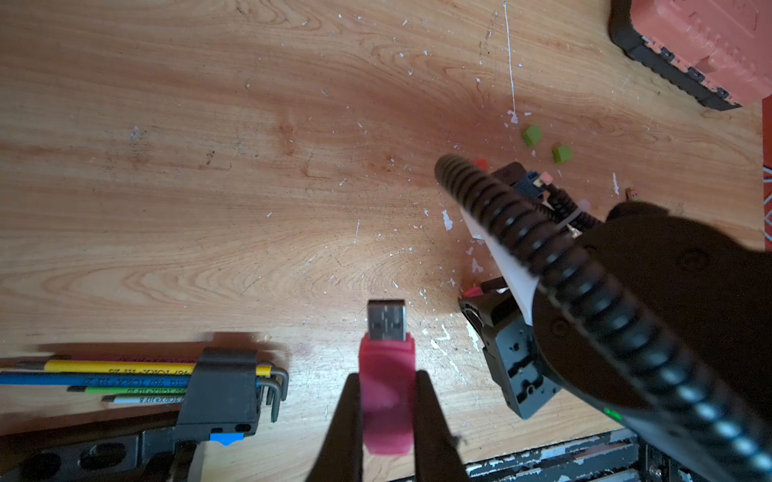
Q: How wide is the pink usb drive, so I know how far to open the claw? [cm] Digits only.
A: 1.8
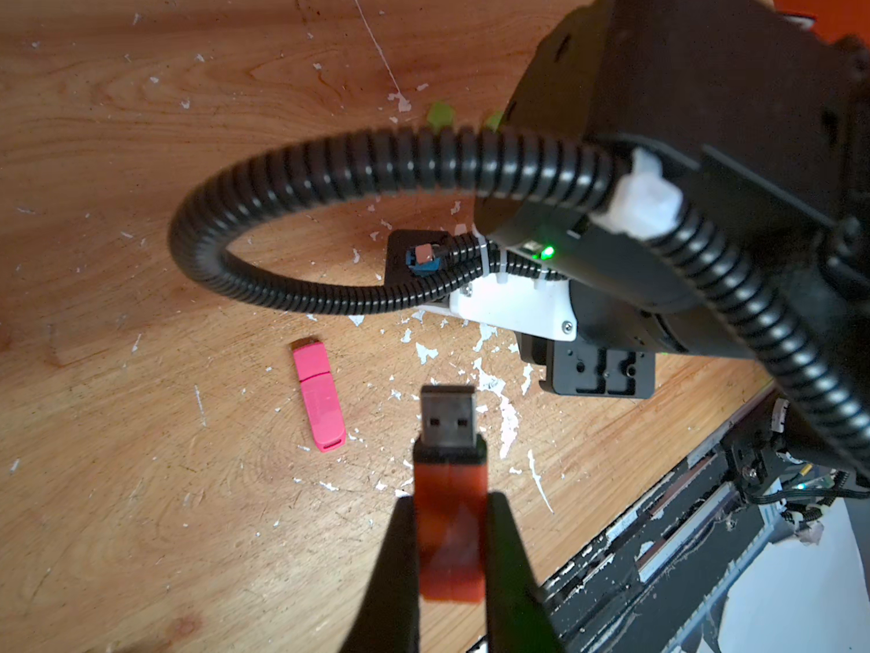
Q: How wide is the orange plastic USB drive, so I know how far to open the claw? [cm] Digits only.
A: 1.6
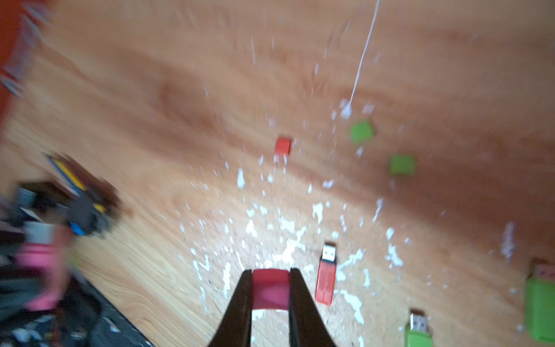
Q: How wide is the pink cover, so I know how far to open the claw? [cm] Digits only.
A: 1.6
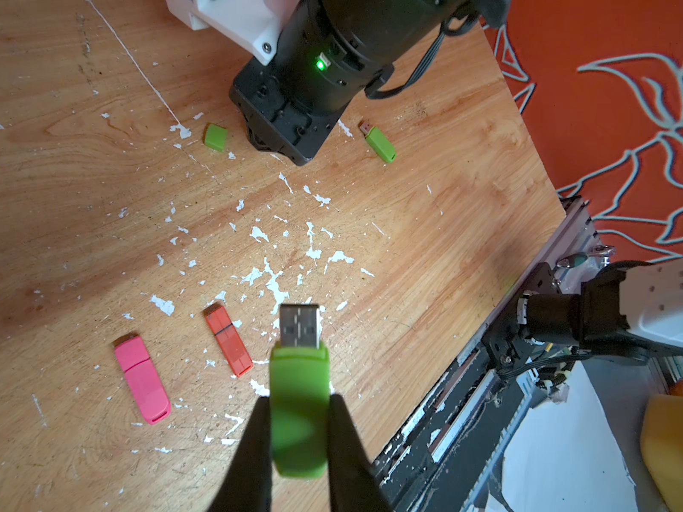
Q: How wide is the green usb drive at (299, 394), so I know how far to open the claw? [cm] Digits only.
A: 1.8
